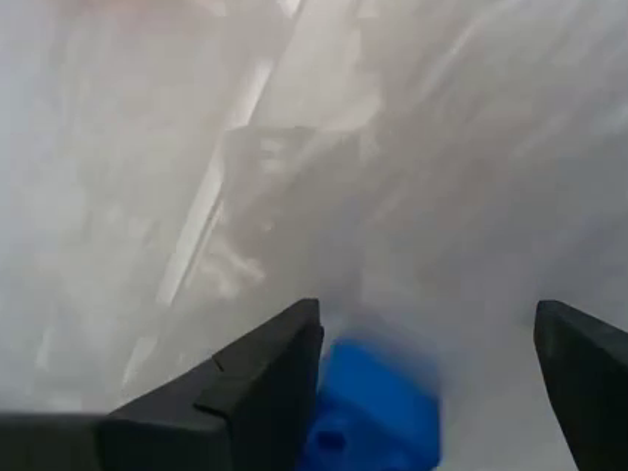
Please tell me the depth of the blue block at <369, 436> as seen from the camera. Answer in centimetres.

10.4 centimetres

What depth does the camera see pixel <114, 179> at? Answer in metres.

0.116 metres

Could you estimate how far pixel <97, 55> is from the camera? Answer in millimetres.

107 millimetres

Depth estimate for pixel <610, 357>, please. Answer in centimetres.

6.9 centimetres

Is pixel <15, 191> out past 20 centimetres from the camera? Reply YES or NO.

NO

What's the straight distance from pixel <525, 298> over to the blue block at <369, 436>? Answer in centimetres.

4.7 centimetres

